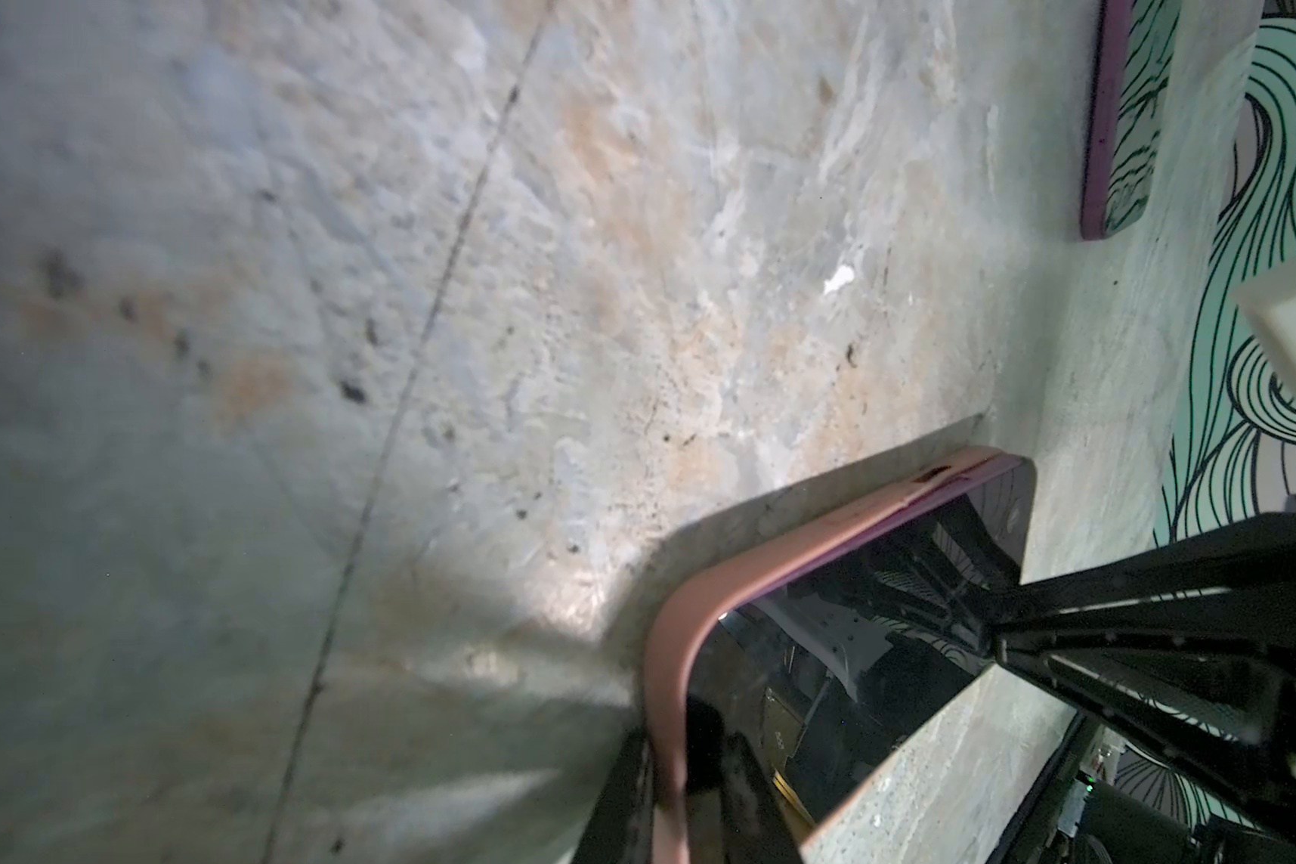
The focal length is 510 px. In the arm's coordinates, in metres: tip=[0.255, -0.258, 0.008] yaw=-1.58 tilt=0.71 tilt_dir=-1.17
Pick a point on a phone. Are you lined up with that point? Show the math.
Phone: at (868, 628)
Spot straight below the gripper: (675, 762)
Offset right in the picture ≈ 0.050 m
Offset up in the picture ≈ 0.011 m
Picture right, in the arm's axes = (cos(yaw), sin(yaw)) = (cos(-1.58), sin(-1.58)) = (-0.009, -1.000)
Picture up, in the arm's axes = (-sin(yaw), cos(yaw)) = (1.000, -0.009)
Move = offset right * picture right + offset up * picture up = 0.050 * (-0.009, -1.000) + 0.011 * (1.000, -0.009) = (0.011, -0.050) m
New position = tip + move = (0.255, -0.258) + (0.011, -0.050) = (0.266, -0.308) m
Length of the move = sqrt(0.011^2 + (-0.050)^2) = 0.051 m
Lined up (within 0.02 m)? 0.051 >= 0.02, so no
